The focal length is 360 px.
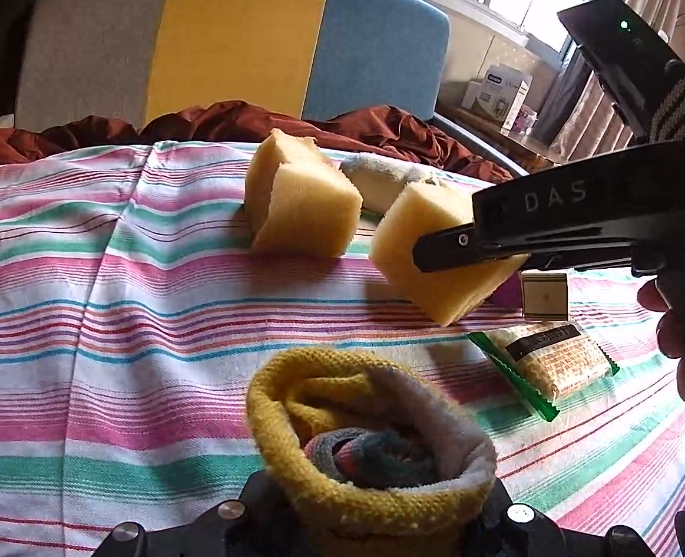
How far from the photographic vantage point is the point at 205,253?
0.672 ft

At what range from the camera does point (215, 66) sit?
72.3 centimetres

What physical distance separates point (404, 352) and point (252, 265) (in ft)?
0.317

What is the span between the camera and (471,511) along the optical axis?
0.203 ft

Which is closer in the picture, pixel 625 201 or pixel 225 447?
pixel 625 201

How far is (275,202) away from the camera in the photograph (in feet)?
0.632

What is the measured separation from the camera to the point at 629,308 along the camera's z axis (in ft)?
1.071

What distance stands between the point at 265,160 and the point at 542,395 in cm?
21.0

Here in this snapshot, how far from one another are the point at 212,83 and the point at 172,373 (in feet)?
2.734

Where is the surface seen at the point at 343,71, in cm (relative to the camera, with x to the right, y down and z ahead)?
(-0.7, -54.6, 83.7)

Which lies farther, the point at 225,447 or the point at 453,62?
the point at 453,62

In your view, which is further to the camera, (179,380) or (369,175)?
(369,175)

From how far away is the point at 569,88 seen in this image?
1.344m

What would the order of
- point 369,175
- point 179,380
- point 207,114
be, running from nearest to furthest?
point 179,380 → point 369,175 → point 207,114

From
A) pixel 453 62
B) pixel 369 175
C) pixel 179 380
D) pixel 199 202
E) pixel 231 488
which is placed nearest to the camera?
pixel 231 488

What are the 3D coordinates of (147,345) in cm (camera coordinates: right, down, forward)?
(-8.7, 2.6, 14.3)

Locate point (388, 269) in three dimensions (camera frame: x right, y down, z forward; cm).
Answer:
(2.4, -0.5, 19.1)

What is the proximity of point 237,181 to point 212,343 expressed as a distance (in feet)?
0.569

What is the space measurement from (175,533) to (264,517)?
22 millimetres

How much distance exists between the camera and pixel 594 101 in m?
1.260

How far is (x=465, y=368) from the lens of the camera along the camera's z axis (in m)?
0.178

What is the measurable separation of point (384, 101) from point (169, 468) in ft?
3.288

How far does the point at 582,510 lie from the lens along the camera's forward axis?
0.118m
